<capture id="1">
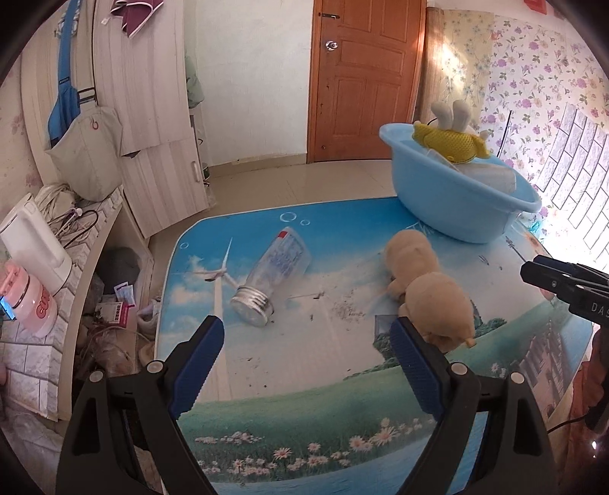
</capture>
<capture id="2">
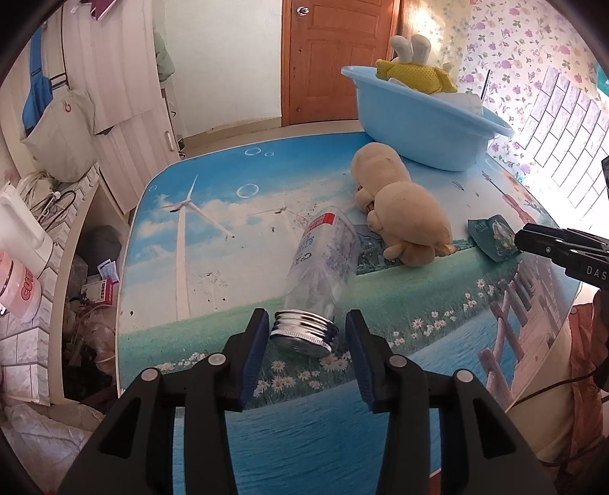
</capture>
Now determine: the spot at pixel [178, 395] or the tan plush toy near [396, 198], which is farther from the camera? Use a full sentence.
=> Comparing how far the spot at pixel [178, 395] and the tan plush toy near [396, 198] are from the camera, the farther is the tan plush toy near [396, 198].
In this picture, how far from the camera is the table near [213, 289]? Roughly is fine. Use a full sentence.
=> Measured from the camera, the table near [213, 289] is 14 cm away.
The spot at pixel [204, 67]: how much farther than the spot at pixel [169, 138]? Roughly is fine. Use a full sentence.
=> Compared with the spot at pixel [169, 138], the spot at pixel [204, 67] is farther from the lens by 19 cm.
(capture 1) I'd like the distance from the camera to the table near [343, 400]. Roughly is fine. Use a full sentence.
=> From the lens, the table near [343, 400] is about 13 cm away.
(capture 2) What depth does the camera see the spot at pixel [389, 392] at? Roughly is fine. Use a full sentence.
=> Along the camera's viewing axis, the spot at pixel [389, 392] is 6 cm out.
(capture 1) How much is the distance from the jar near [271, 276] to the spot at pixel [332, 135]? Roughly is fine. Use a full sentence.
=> The estimated distance from the spot at pixel [332, 135] to the jar near [271, 276] is 162 cm.
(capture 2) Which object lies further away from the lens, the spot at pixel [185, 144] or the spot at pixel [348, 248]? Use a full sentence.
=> Out of the spot at pixel [185, 144] and the spot at pixel [348, 248], the one further from the camera is the spot at pixel [185, 144].
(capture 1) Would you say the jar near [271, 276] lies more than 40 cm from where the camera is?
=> No.
